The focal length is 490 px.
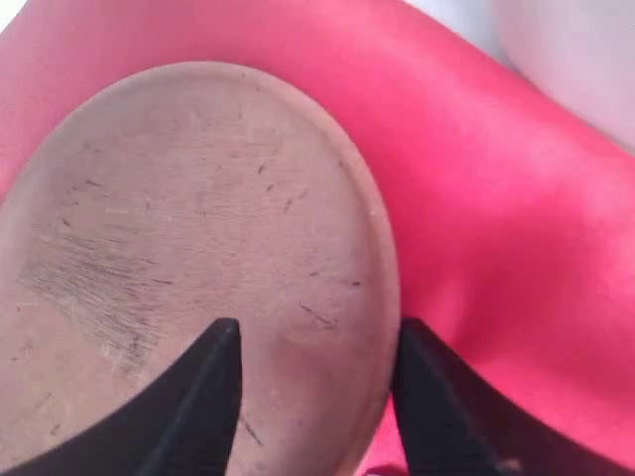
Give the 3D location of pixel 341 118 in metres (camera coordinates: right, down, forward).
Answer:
(0.007, -0.028, 0.137)

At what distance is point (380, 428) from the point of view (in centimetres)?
11.8

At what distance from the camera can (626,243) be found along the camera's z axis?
4.12 inches

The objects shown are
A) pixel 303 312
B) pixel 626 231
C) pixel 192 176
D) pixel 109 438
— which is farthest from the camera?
pixel 192 176

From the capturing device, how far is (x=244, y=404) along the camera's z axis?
130 mm

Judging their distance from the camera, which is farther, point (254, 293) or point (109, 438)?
point (254, 293)

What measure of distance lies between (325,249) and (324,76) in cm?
5.0

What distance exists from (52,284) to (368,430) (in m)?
0.116

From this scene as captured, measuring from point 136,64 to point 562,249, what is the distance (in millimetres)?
146

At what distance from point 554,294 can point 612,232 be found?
18 mm

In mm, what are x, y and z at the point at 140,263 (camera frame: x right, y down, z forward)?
(-55, 14, 154)

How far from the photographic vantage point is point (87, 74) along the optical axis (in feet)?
0.592

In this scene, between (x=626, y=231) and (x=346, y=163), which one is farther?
(x=346, y=163)

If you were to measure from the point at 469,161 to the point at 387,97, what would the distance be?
2.9 cm

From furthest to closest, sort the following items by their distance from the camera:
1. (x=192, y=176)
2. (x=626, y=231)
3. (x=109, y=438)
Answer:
(x=192, y=176), (x=626, y=231), (x=109, y=438)

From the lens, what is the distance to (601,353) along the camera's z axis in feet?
0.341

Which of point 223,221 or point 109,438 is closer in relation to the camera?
point 109,438

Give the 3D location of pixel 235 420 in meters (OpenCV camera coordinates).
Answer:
(-0.018, 0.045, 0.110)

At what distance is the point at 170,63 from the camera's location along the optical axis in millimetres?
164

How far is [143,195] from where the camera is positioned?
15.9 centimetres

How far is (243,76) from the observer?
148 mm

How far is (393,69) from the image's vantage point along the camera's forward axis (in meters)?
0.133
